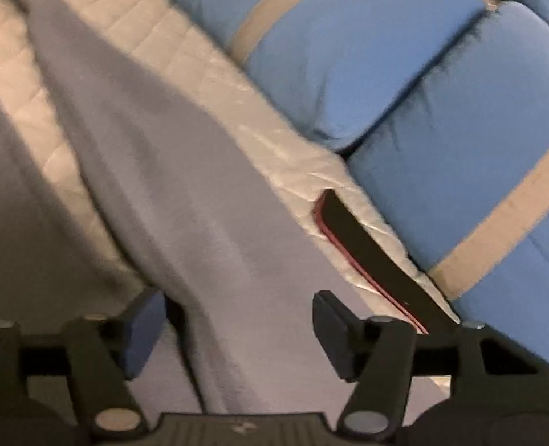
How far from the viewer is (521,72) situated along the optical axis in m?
0.401

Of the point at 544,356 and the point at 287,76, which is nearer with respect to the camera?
the point at 544,356

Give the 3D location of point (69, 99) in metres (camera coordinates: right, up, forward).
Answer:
(-0.161, 0.096, 0.294)

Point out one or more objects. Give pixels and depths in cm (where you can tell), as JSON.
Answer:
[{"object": "grey garment", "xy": [153, 176]}, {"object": "cream quilt", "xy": [164, 40], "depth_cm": 50.5}]

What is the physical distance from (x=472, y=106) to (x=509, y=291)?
20.5 centimetres

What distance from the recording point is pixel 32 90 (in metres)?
0.291

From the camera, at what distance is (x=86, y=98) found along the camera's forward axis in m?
0.303

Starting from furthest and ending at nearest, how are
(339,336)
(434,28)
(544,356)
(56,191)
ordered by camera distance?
(434,28), (544,356), (56,191), (339,336)

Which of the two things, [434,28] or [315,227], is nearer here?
[315,227]

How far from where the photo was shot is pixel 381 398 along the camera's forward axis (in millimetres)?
64

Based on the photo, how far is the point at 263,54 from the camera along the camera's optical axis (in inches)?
20.68

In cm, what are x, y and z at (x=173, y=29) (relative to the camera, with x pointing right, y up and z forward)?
(-14.1, 27.4, 54.1)

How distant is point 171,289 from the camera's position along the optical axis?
0.751 feet

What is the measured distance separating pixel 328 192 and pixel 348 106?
125mm

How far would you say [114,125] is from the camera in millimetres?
297

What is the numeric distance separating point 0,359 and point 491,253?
44.5 centimetres

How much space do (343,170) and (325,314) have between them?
0.402 meters

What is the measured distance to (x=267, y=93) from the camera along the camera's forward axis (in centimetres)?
53.3
